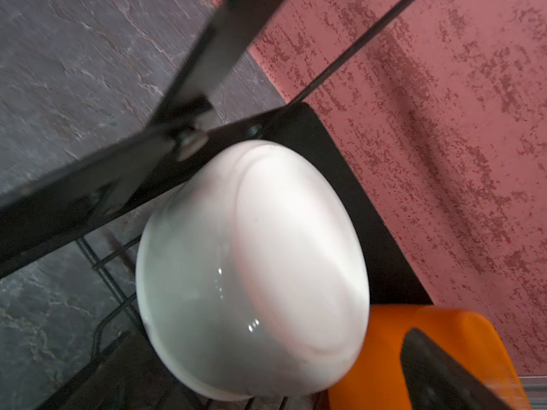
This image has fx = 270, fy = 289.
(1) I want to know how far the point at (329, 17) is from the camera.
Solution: That's 298 mm.
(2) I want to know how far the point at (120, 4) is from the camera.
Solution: That's 201 mm.
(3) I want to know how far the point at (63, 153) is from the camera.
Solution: That's 135 mm.
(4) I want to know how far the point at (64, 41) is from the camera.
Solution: That's 158 mm.
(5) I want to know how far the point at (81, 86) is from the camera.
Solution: That's 155 mm.
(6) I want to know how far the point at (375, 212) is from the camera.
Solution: That's 209 mm.
